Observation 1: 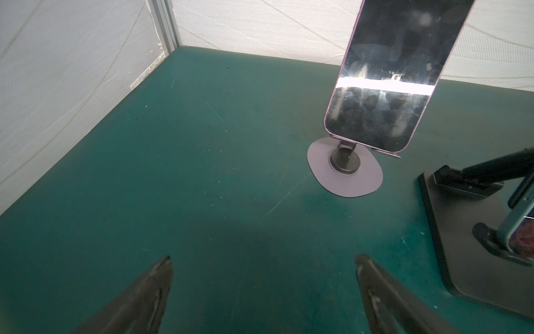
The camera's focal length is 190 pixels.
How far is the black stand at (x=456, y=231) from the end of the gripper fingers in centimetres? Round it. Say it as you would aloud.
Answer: Nineteen centimetres
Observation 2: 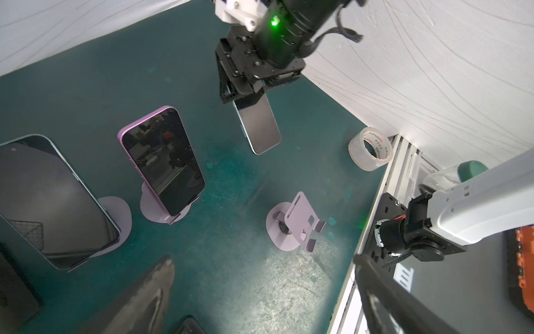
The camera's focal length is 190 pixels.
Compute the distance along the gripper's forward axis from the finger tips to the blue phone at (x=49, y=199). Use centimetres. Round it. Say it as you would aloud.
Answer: Eleven centimetres
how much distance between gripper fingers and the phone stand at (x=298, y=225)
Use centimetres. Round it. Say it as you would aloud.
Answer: Twenty-two centimetres
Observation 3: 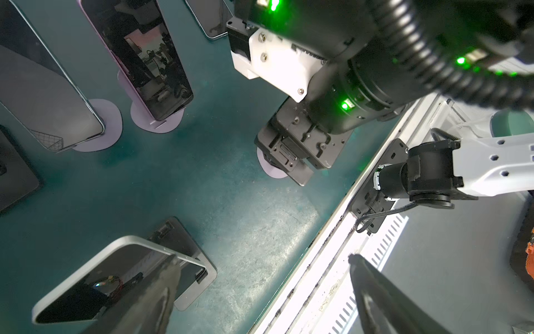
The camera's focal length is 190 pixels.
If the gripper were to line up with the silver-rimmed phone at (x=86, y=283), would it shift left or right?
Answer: Left
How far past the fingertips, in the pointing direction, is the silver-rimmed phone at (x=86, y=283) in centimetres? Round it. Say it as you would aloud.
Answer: Two centimetres
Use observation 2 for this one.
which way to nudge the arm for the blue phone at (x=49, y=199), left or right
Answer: Left
